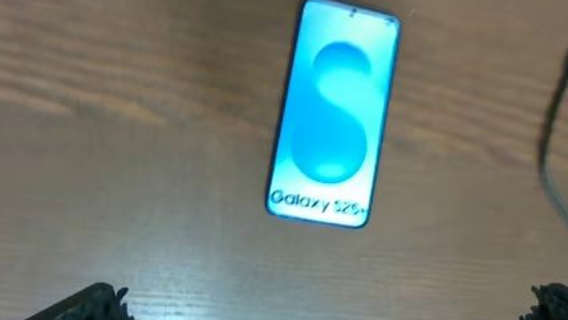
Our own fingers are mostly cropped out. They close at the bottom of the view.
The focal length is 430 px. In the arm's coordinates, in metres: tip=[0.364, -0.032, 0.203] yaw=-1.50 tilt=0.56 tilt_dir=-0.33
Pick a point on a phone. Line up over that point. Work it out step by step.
Phone: pixel (324, 167)
Spot straight below the gripper: (250, 221)
Gap right in the picture ≈ 0.050 m
Gap up in the picture ≈ 0.038 m
Picture right, in the arm's axes = (cos(yaw), sin(yaw)) = (cos(-1.50), sin(-1.50)) = (0.071, -0.997)
Picture up, in the arm's axes = (-sin(yaw), cos(yaw)) = (0.997, 0.071)
Move = gap right × picture right + gap up × picture up = 0.050 × (0.071, -0.997) + 0.038 × (0.997, 0.071) = (0.041, -0.047) m
Target = tip + move = (0.364, -0.032) + (0.041, -0.047) = (0.405, -0.079) m
Distance to move = √(0.041² + (-0.047)²) = 0.062 m
Lined up before moving (within 0.02 m)? 0.062 ≥ 0.02, so no
